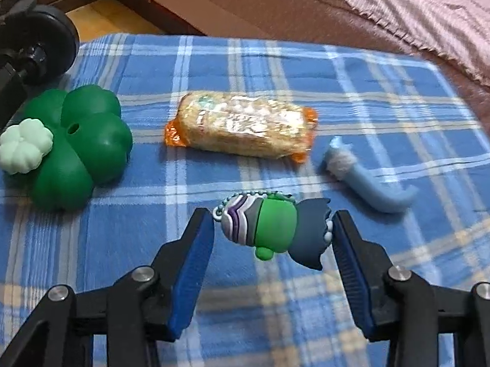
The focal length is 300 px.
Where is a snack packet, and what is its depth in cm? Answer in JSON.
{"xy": [212, 121], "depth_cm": 19.1}
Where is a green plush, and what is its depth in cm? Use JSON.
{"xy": [92, 140], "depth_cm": 15.5}
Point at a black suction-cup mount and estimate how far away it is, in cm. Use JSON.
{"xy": [26, 47], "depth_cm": 16.4}
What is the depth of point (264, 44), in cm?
29.9
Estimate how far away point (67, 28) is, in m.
0.182
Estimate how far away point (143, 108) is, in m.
0.212
